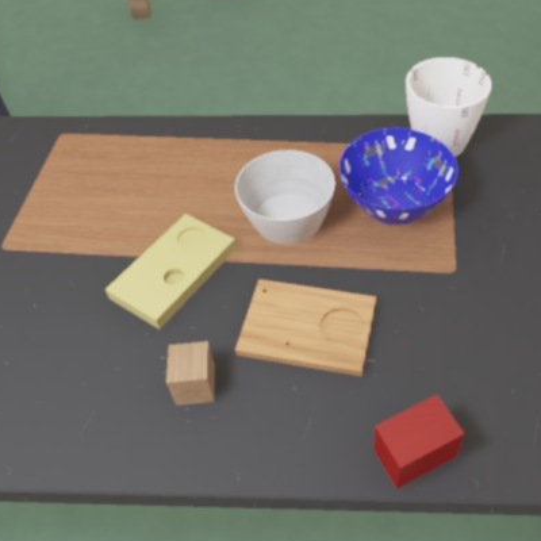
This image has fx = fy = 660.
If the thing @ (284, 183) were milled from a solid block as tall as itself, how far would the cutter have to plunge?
roughly 5.5 cm
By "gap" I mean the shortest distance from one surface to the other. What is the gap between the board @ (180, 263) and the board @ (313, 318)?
roughly 5.3 cm
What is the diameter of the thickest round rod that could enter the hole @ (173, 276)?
roughly 2.2 cm
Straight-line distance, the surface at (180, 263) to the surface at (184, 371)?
roughly 15.3 cm
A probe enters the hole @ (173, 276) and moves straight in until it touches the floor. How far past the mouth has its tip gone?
roughly 1.0 cm
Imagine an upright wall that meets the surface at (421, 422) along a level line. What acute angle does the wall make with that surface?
roughly 90°
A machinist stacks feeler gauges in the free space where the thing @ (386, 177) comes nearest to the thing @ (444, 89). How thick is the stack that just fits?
roughly 1.2 cm
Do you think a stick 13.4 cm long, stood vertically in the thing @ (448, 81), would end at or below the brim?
no
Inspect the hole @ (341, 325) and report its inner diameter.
roughly 4.4 cm
